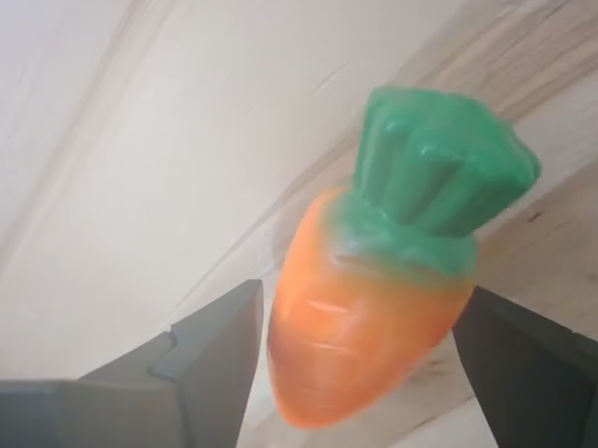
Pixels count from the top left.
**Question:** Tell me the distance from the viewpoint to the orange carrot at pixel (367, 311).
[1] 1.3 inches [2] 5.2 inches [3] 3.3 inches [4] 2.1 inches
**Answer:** [3] 3.3 inches

